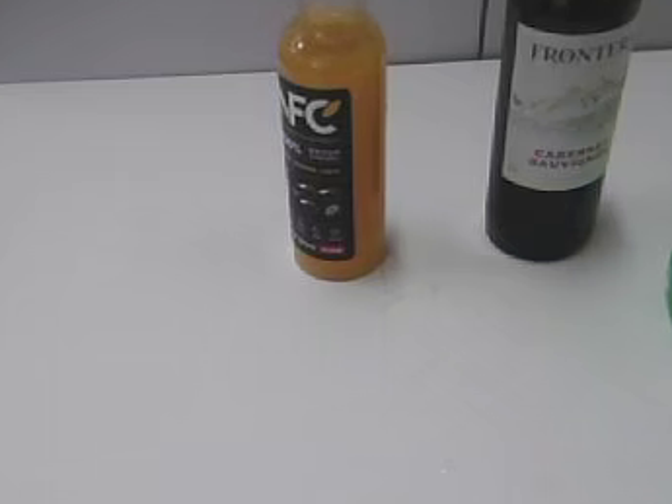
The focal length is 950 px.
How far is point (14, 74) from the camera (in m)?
0.692
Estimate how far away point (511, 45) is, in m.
0.449
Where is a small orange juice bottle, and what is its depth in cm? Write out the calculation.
Pixel: (334, 39)
Opposite edges: (283, 111), (384, 111)
Span in the image = 384 - 283 = 101 px
Real span ≈ 4.9 cm
Depth = focal length · real span / span in the image = 950 · 4.9 / 101 = 46.1 cm
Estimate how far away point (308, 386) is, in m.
0.478
